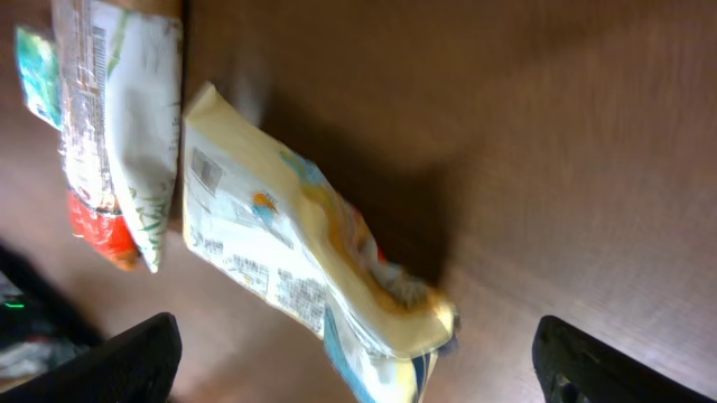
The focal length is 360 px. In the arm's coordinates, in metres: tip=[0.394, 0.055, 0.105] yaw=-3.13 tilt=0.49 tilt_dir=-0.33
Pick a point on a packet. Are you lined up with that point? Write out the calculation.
Packet: pixel (275, 228)
Going straight down, the gripper lands at: (453, 215)
Gap right in the picture ≈ -0.070 m
Gap up in the picture ≈ 0.000 m
Picture right, in the arm's axes = (cos(yaw), sin(yaw)) = (cos(-3.13), sin(-3.13)) = (-1.000, -0.012)
Picture up, in the arm's axes = (-sin(yaw), cos(yaw)) = (0.012, -1.000)
Move = gap right · picture right + gap up · picture up = -0.070 · (-1.000, -0.012) + 0.000 · (0.012, -1.000) = (0.070, 0.001) m
New position = tip + move = (0.394, 0.055) + (0.070, 0.001) = (0.464, 0.056) m
Length of the move = √(0.070² + 0.001²) = 0.070 m
Lined up (within 0.02 m)? 0.070 ≥ 0.02, so no
